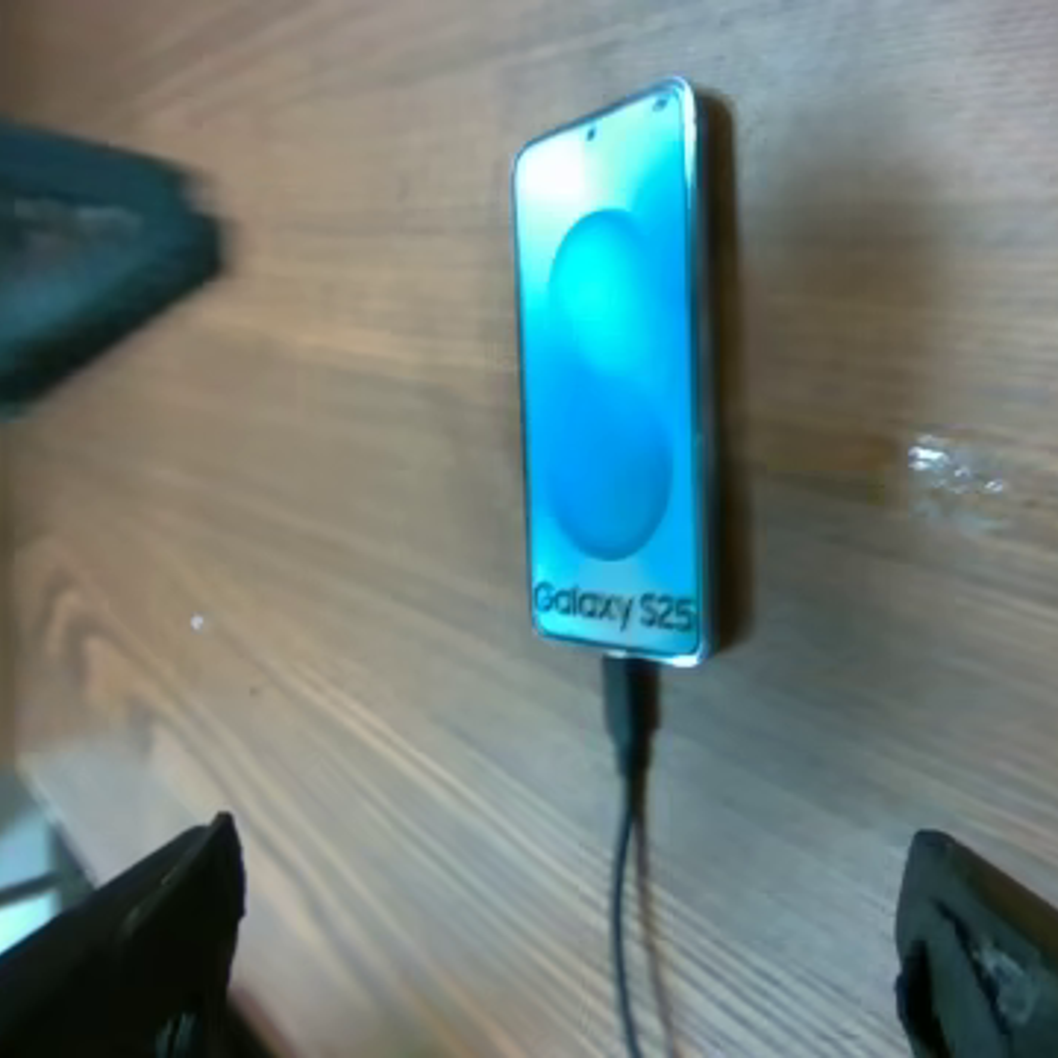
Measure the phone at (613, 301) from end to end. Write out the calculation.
Actual span ≈ 14.3 cm
Endpoints: (606, 109), (627, 652)
Span in pixels = √((627 - 606)² + (652 - 109)²) = 543 px
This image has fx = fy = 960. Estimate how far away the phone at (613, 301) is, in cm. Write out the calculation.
Distance from the camera = focal length × actual span / span in pixels = 960 × 14.3 / 543 = 25.3 cm
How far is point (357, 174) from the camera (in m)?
0.354
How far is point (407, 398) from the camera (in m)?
0.340
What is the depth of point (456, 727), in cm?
33.3
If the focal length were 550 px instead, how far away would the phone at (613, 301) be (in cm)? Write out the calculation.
Distance from the camera = focal length × actual span / span in pixels = 550 × 14.3 / 543 = 14.5 cm
